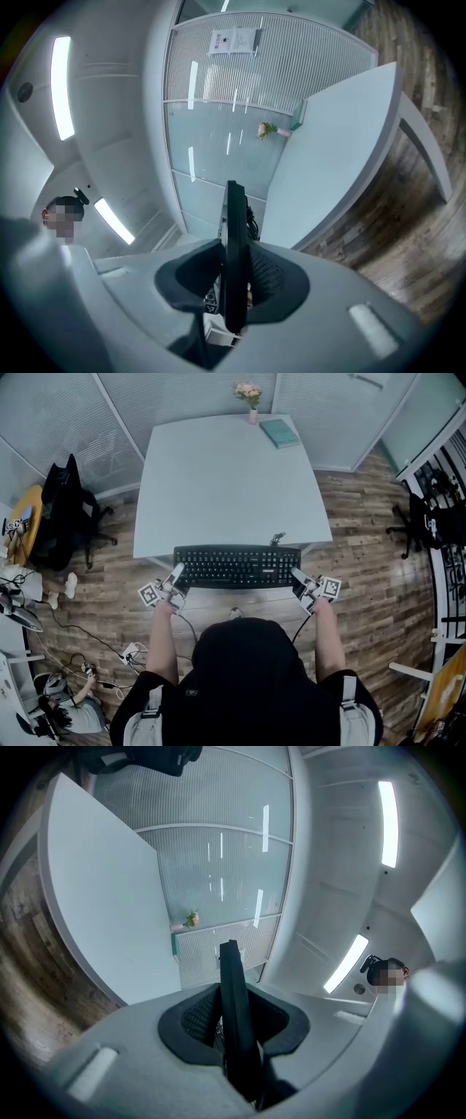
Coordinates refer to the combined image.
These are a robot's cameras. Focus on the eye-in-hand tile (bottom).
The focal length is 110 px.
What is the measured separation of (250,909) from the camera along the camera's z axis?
921 millimetres

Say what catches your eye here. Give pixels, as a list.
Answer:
- keyboard [235,1002]
